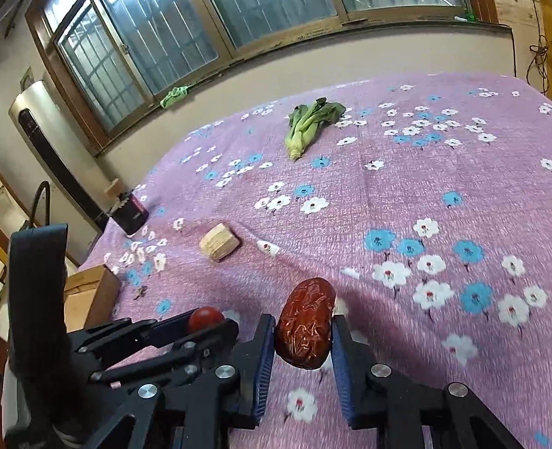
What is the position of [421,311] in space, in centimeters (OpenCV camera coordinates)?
(9.1, 5.4, 13.9)

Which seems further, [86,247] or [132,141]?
[86,247]

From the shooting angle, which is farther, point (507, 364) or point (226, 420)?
point (507, 364)

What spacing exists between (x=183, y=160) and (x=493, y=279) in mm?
597

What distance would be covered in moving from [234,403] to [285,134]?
413 mm

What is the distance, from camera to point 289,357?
102mm

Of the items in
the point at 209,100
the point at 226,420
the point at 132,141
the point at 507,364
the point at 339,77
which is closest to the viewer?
the point at 226,420

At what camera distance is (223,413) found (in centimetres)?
5.8

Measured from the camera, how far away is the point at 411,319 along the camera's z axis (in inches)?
4.69

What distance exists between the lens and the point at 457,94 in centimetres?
33.1

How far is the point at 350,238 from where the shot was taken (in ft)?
0.677

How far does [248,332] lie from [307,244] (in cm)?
8.8

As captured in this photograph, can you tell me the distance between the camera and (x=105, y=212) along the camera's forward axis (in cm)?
168.2

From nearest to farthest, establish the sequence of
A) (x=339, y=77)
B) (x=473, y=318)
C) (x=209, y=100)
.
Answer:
1. (x=473, y=318)
2. (x=339, y=77)
3. (x=209, y=100)

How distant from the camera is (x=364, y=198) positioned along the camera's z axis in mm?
233

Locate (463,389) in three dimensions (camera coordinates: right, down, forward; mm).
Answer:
(56, 48, 51)

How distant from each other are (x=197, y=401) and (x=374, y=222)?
190 millimetres

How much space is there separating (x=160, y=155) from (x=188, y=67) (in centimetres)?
62.7

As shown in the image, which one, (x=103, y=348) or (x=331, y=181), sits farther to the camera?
(x=331, y=181)

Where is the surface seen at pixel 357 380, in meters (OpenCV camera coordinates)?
(0.025, 0.049, 0.068)

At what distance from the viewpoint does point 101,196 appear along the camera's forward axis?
5.443 feet

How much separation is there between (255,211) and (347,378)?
9.05 inches

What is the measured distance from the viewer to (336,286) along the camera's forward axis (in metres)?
0.162
